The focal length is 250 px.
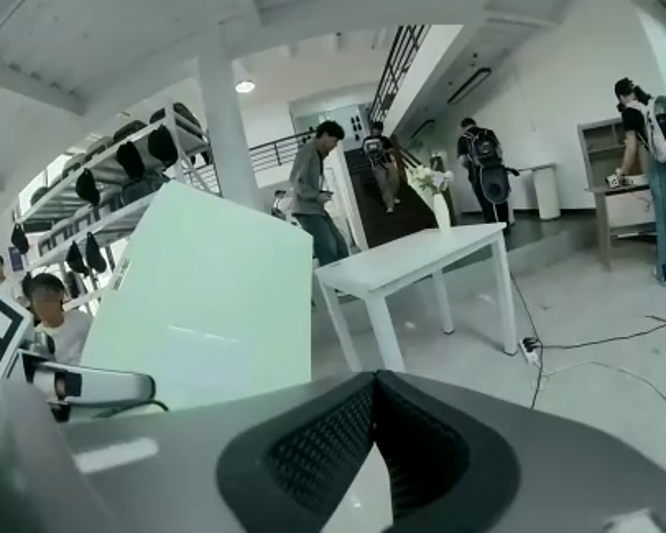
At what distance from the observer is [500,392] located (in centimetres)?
95.2

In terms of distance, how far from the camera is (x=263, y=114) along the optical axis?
6.821 m

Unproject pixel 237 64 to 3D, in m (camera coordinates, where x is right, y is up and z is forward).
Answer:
(-3.021, 5.748, 5.961)

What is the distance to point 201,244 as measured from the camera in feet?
1.090

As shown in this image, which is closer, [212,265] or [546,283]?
[212,265]

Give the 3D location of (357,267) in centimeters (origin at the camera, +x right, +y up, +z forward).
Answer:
(10.3, -0.4, 104.4)

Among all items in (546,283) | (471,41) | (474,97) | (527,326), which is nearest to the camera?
(527,326)

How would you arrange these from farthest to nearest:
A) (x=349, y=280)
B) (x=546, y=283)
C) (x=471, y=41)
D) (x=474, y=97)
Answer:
(x=474, y=97) > (x=471, y=41) > (x=546, y=283) > (x=349, y=280)

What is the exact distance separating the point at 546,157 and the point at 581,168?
57.4 cm

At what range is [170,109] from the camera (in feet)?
4.138

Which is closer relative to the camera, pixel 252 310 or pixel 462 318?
pixel 252 310

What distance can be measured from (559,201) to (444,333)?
9.265 feet

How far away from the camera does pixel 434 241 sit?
1.110 meters

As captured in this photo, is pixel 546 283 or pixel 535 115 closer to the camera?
pixel 546 283

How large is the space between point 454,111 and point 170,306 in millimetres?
5507

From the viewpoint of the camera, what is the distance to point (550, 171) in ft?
7.633

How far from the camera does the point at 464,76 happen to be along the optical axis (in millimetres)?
3023

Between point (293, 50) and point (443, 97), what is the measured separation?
16.621 ft

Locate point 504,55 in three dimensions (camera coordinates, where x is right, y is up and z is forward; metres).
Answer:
(2.327, 3.085, 2.332)

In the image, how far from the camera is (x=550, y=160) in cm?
240.8

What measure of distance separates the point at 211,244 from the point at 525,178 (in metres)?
4.308

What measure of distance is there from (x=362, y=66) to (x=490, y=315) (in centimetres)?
812.6

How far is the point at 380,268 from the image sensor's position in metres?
0.901
